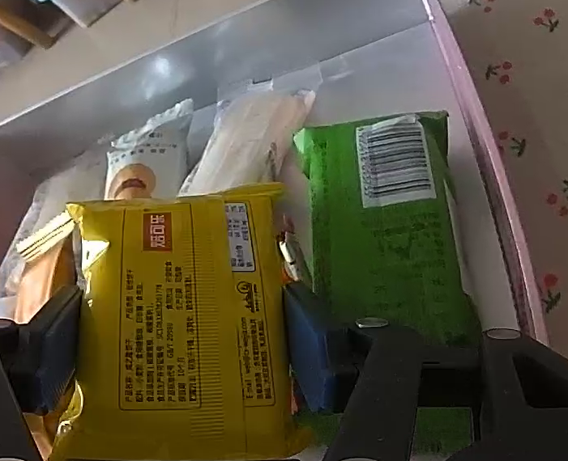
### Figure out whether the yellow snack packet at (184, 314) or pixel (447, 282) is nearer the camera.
the yellow snack packet at (184, 314)

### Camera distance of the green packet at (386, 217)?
0.171 m

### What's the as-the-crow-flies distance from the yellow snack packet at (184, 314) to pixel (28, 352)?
0.035 m

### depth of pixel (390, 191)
0.174 m

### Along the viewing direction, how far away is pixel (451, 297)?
0.156 m

